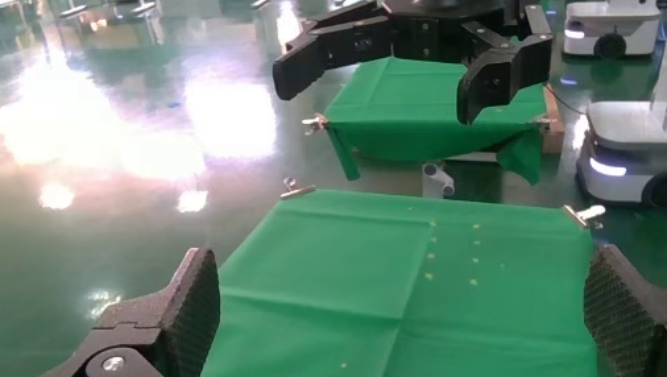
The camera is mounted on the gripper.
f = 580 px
**What distance is the point at 351,220 from the camera at? Measure in millimetres. Format: JSON**
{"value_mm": 1089}

**Next: the point at 485,338 or the point at 45,276, which is closer to the camera? Format: JSON**
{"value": "point at 485,338"}

**From the camera's point of view, which is nearer: the point at 468,207 or the point at 543,274? Format: JSON**
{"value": "point at 543,274"}

